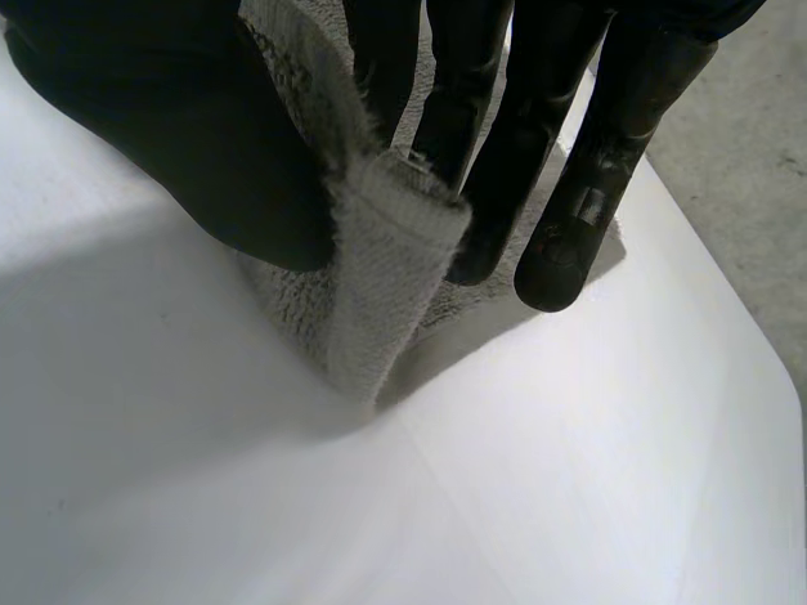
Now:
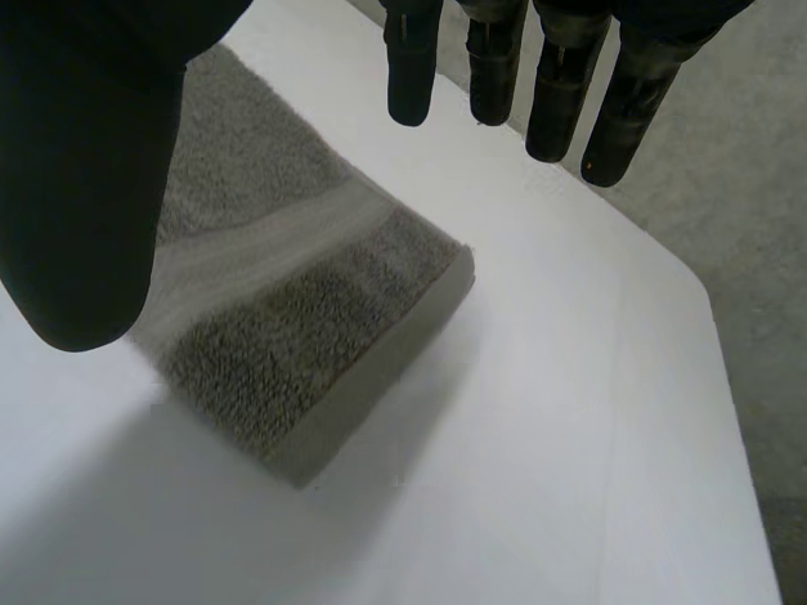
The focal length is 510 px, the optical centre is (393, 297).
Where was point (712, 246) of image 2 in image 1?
out of view
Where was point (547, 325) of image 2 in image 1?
[649, 408]
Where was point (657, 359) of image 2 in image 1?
[743, 476]
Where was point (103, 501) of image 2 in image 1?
[167, 518]
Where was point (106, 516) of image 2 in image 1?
[166, 539]
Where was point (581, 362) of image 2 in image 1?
[672, 462]
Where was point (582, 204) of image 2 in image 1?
[702, 271]
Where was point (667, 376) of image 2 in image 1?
[750, 499]
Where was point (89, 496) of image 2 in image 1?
[154, 508]
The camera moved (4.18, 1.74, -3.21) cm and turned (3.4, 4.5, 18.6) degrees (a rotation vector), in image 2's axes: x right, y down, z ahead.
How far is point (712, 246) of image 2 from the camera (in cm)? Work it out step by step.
Match in image 1: out of view, so can't triangulate
Estimated depth ~ 63.0 cm
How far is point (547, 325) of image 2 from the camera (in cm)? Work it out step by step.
Match in image 1: (649, 408)
Lens distortion: small
Without the rotation = (649, 408) rotated by (-3.4, -4.5, -18.6) degrees = (629, 356)
Shift in x = 629 - 547 = 82 px
Pixels from centre = 629 - 393 = 236 px
Depth = (focal length * move right - pixels from centre * move ahead) / shift = (510 * 4.18 - 236 * (-3.21)) / 82 = (2131.8 - (-757.56)) / 82 = 2889.36 / 82 = 35.2 cm
